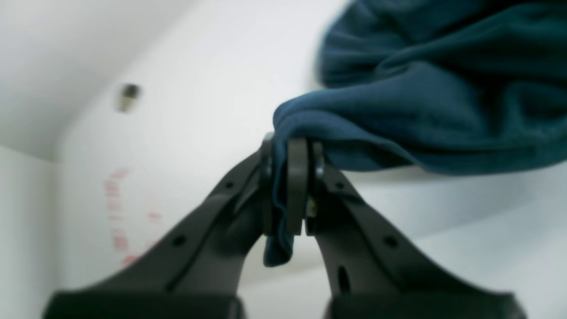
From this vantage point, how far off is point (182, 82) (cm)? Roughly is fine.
Roughly 40 cm

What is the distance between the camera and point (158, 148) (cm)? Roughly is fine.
Roughly 39 cm

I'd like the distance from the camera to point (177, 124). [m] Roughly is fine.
Roughly 0.38 m

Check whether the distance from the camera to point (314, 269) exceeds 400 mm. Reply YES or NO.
NO

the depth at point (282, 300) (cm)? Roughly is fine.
Roughly 24 cm

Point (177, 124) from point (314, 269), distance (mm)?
Roughly 297 mm

